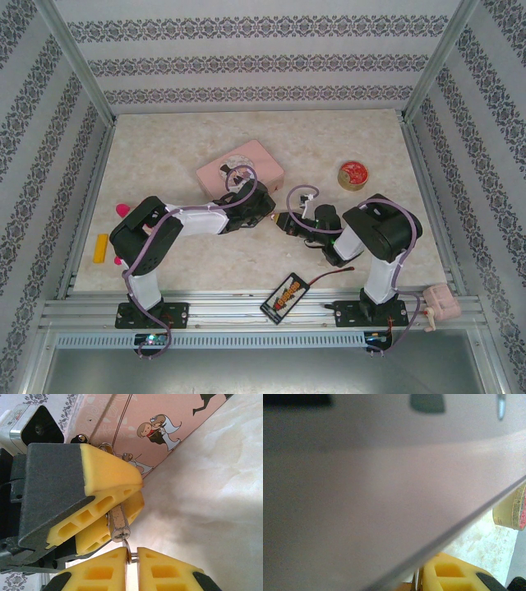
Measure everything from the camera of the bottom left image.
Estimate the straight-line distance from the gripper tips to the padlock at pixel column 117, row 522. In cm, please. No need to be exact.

2cm

